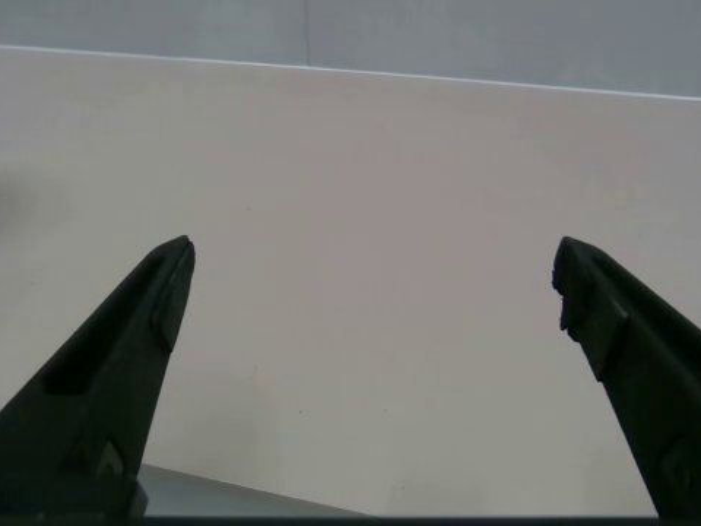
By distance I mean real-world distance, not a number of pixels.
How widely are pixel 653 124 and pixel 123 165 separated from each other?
599mm

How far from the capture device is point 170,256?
0.107 meters

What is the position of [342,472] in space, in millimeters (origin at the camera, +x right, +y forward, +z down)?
(-5, 285, 126)

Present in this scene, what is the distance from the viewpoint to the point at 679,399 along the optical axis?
0.077 meters

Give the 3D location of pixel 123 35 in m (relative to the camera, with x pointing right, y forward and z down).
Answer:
(-0.357, 0.734, -0.357)

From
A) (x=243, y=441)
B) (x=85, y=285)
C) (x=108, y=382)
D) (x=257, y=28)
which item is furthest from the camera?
(x=257, y=28)

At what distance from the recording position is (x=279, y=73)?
63.7cm

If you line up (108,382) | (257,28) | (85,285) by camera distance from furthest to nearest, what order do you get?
1. (257,28)
2. (85,285)
3. (108,382)

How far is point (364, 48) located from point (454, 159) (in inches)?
11.43

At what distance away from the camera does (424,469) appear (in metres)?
0.287

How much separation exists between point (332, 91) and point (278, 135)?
0.120m

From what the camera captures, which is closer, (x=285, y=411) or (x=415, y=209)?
(x=285, y=411)

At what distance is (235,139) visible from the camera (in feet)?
1.725

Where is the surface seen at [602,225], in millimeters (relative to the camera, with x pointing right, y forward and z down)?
(230, 434, -34)

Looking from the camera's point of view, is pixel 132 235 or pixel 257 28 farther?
pixel 257 28

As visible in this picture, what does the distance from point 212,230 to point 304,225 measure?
8.2cm

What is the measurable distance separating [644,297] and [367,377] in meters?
0.248

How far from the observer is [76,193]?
1.511 feet

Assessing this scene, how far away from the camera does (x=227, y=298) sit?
37.0 centimetres

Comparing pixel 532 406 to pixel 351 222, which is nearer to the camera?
pixel 532 406

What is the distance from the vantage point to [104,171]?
0.485 m

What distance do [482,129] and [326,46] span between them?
292 millimetres

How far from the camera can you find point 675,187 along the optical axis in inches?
18.70
